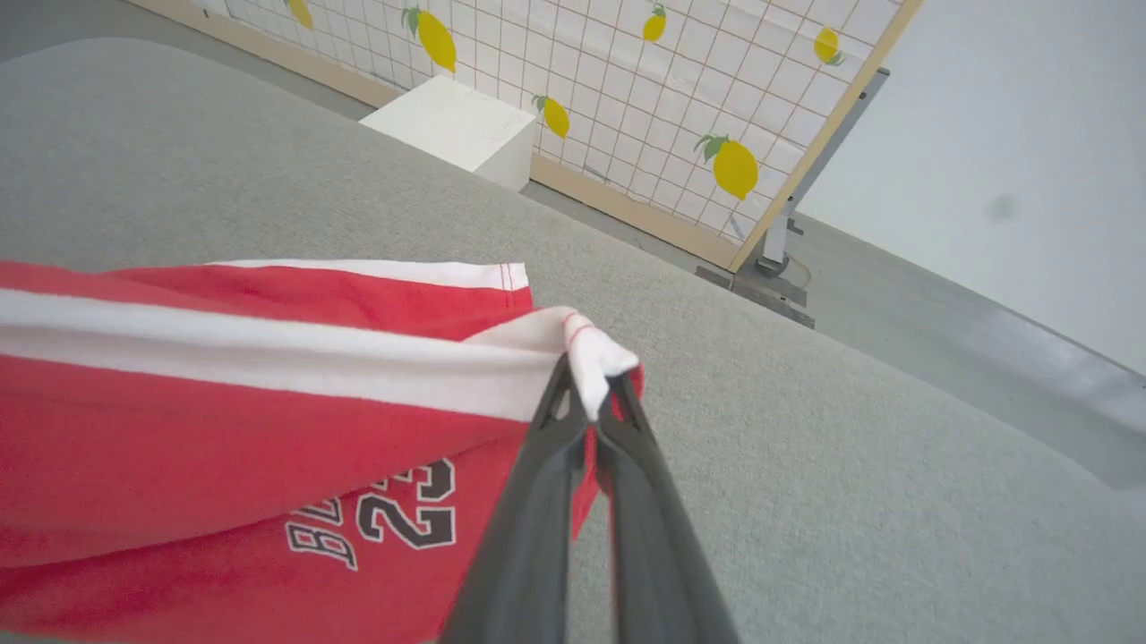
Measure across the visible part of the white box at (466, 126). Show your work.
Physical span ≈ 25.4 cm
Edge pixels: (398, 96), (531, 155)
Apparent span = √((531 − 398)² + (155 − 96)²) = 145 px
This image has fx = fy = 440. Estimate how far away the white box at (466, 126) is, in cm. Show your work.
Depth = focal length × physical span / apparent span = 440 × 25.4 / 145 = 77.1 cm
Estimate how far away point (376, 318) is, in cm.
24.5
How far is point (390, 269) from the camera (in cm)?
27.5
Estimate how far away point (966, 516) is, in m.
0.26
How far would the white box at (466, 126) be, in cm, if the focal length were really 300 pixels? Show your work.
Depth = focal length × physical span / apparent span = 300 × 25.4 / 145 = 52.6 cm
